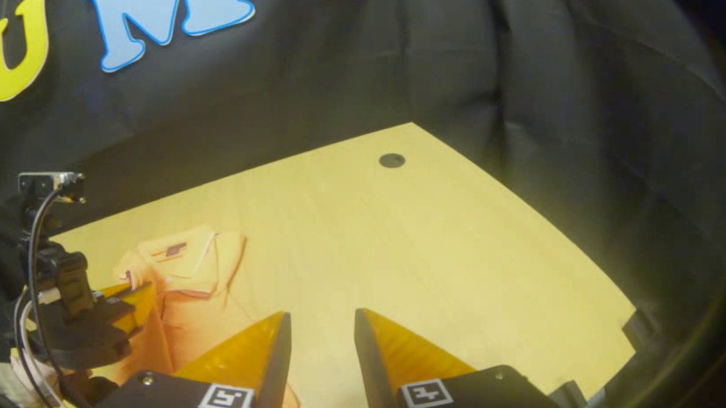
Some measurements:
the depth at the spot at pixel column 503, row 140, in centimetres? The camera is separated from the spot at pixel column 503, row 140 by 70 cm.
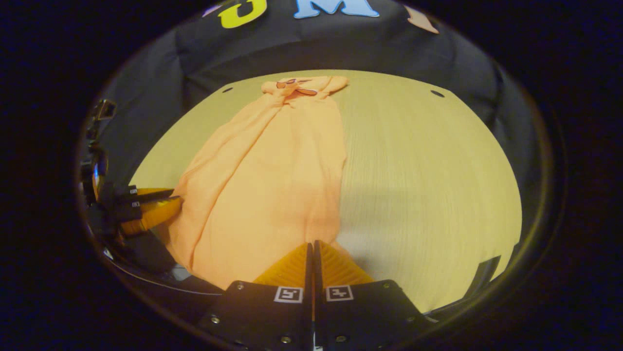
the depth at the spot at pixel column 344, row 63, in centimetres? The camera is separated from the spot at pixel column 344, row 63 by 46 cm.
